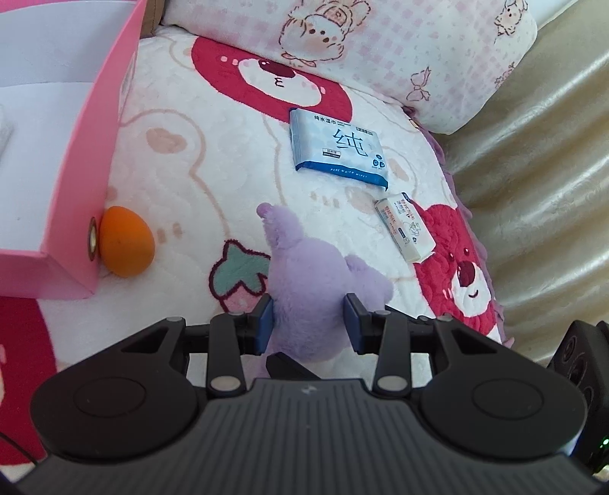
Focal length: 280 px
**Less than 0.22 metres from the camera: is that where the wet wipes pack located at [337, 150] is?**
No

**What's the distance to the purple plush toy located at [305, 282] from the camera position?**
0.140 metres

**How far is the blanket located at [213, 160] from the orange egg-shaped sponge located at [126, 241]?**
0.110 metres

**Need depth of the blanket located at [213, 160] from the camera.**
0.229 metres

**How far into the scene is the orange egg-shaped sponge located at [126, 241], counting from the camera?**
0.149 metres

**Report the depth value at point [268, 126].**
0.276 metres

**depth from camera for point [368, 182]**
0.325 metres

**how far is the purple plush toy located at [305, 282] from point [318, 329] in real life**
0.025 metres

